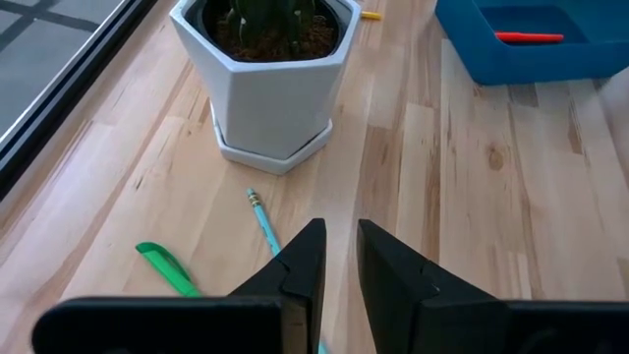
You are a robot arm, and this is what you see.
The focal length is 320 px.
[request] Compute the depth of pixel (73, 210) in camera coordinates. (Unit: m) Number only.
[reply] 0.291
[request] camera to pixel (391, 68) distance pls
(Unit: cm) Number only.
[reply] 42.6
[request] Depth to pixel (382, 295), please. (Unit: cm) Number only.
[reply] 7.8
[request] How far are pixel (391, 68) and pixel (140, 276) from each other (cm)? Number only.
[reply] 37.6
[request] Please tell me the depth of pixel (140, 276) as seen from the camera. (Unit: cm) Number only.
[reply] 26.9
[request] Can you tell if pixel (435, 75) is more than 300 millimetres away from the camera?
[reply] Yes.
